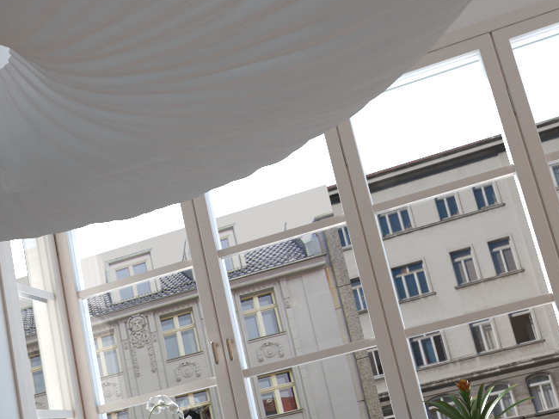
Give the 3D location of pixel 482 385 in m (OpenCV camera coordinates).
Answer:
(0.71, 0.62, 2.64)

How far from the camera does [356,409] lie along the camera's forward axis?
188ft

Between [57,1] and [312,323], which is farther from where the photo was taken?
[312,323]

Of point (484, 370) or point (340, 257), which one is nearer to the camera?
point (484, 370)

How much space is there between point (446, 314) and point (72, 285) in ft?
183

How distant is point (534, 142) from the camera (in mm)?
3071

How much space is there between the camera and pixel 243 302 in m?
61.9

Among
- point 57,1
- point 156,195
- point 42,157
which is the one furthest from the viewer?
point 156,195

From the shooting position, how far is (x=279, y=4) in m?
0.83

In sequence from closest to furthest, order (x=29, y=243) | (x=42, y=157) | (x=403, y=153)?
(x=42, y=157) → (x=403, y=153) → (x=29, y=243)

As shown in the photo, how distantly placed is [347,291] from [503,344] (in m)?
12.3

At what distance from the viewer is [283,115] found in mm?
1092

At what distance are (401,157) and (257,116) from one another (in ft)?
91.8

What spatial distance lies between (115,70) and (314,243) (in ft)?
197

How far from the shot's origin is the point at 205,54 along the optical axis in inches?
34.4

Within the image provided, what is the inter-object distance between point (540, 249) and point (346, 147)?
880 mm

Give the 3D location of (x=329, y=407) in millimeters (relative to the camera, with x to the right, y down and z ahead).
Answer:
(3944, 15333, 58003)

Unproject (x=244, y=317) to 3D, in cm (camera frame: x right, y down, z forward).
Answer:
(-284, 877, 6169)

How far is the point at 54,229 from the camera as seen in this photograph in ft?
4.38

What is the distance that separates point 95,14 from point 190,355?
207 ft

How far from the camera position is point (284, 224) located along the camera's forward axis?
2435 inches

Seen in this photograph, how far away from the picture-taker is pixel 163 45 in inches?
33.1

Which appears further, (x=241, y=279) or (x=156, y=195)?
(x=241, y=279)
